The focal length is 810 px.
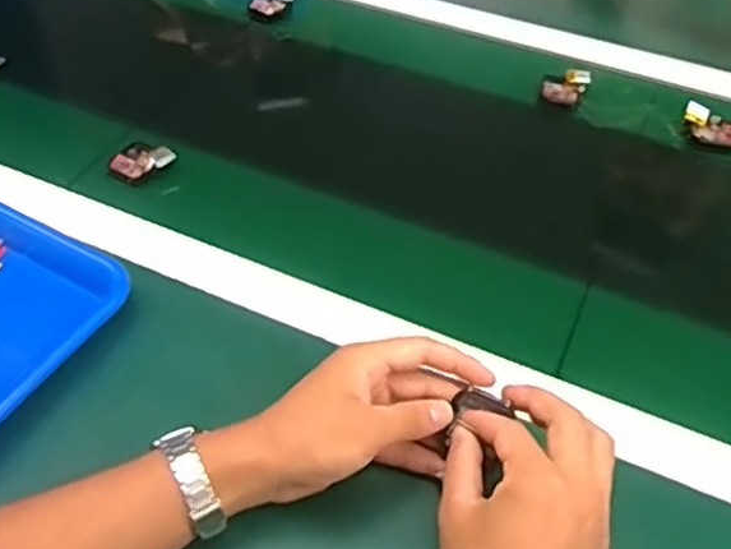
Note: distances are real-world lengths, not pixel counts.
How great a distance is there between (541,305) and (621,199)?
2.202 ft

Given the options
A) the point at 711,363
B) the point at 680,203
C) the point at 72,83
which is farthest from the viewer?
the point at 72,83

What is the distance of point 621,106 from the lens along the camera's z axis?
0.925 metres

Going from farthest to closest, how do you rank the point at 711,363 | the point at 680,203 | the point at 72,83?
the point at 72,83
the point at 680,203
the point at 711,363

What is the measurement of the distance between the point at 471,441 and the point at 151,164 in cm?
35.7

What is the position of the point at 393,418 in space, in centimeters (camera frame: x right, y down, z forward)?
(1.4, 7.8, 44.4)

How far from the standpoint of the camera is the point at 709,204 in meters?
1.161

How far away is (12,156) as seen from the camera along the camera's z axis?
0.914 metres

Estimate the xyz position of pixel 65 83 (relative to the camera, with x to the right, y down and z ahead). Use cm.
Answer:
(-75.2, -47.5, 197.0)

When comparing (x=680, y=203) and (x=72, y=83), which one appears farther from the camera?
(x=72, y=83)

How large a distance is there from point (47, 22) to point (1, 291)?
1.524 meters

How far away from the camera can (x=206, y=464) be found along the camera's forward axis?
41.8 cm

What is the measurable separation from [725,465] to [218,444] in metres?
0.306

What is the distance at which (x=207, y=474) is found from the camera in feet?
1.366

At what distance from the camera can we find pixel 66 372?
0.507m

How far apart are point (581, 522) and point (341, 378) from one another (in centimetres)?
14.0

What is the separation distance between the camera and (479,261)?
2.027ft

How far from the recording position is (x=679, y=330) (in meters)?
0.586

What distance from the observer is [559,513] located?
383 millimetres

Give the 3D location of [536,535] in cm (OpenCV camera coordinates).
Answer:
(7.8, 12.1, 38.0)

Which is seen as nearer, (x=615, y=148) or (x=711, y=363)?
(x=711, y=363)

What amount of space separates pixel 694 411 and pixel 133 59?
5.498 feet
